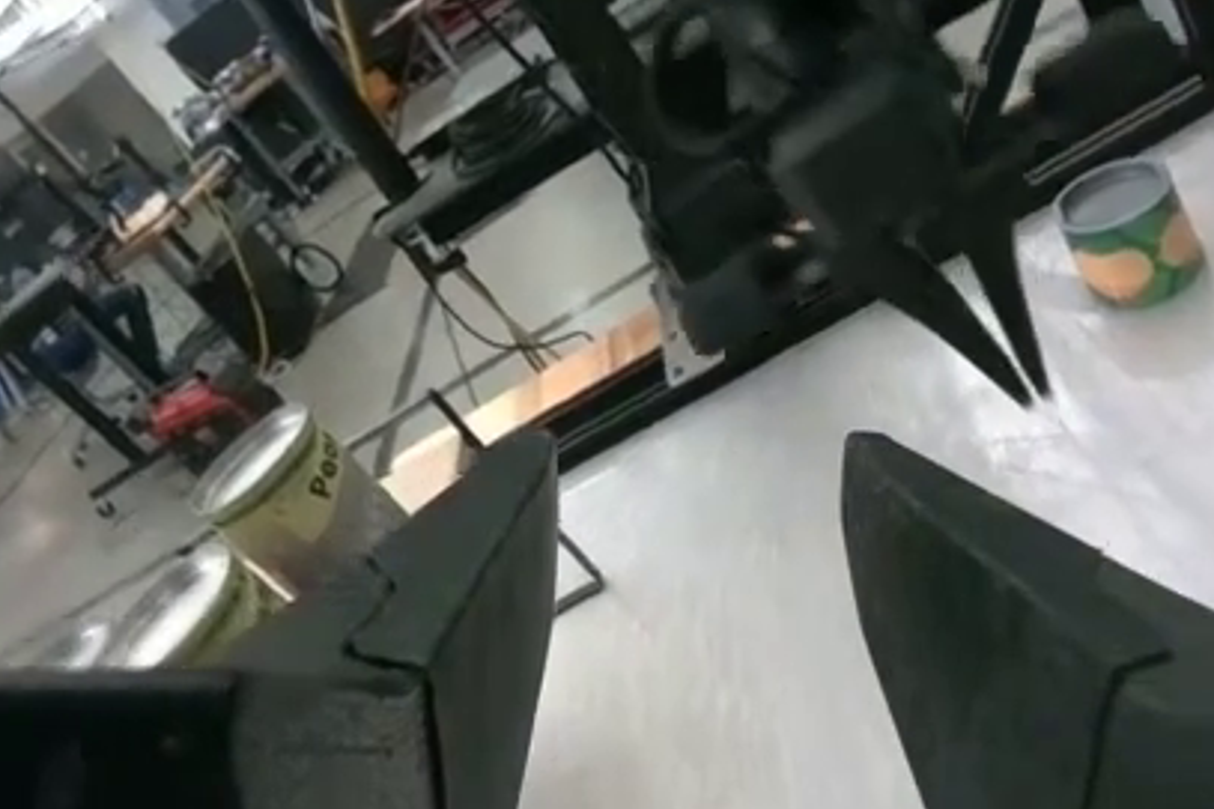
Prompt: Can you measure the greenish can seen at x=1131, y=237 to the small can seen at x=290, y=500, in metres? Format: JSON
Response: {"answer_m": 0.447}

Prompt: What's the depth to the small can seen at x=290, y=500, in metres? Format: JSON
Response: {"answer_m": 0.408}

Prompt: So how long's the greenish can seen at x=1131, y=237, in metres? Format: JSON
Response: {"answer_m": 0.083}

